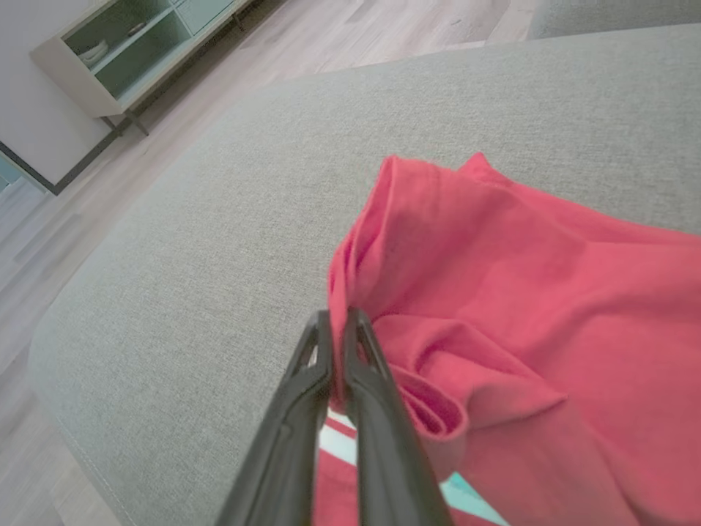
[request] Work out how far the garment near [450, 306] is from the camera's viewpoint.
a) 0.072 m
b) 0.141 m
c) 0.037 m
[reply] b)
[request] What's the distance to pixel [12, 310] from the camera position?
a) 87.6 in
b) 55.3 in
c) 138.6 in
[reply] b)
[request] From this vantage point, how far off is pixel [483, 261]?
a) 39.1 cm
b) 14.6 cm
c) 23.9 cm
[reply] b)
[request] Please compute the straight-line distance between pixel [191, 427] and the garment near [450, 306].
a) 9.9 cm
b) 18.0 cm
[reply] b)
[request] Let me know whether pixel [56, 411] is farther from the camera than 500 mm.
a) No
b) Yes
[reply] a)
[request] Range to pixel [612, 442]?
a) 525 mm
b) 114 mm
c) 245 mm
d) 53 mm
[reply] b)
